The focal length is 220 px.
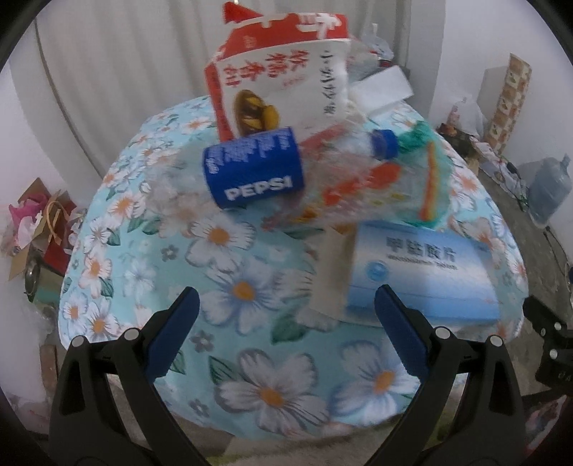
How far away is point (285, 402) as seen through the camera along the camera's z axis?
11.4 cm

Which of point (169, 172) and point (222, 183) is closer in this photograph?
point (222, 183)

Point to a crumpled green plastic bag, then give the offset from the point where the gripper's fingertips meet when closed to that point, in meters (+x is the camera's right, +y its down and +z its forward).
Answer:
(429, 172), offset (0.104, -0.076, 0.003)

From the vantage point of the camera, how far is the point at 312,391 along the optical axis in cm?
11.6

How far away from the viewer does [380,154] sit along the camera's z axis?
19.1 cm

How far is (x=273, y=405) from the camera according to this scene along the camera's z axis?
0.11 metres

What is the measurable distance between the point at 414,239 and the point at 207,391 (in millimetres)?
191

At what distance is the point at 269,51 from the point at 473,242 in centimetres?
23.9

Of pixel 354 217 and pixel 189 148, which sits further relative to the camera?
pixel 189 148

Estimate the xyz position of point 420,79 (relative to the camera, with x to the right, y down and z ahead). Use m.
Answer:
(0.813, -0.916, 0.938)

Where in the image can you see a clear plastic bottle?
(356, 145)

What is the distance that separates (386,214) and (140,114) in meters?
1.30

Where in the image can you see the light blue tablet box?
[423, 276]

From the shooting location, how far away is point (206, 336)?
0.14 metres

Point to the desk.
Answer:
[250,358]

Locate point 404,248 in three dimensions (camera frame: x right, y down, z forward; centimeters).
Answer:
(8.4, 1.4, 14.3)

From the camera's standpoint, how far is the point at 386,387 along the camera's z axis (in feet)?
0.36

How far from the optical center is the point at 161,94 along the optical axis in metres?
0.85

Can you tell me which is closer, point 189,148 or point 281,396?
point 281,396

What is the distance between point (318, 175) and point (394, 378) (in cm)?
20.3

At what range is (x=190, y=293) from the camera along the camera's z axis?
0.327 ft

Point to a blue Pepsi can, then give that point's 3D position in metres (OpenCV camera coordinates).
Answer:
(254, 168), at (-0.027, -0.048, 0.169)
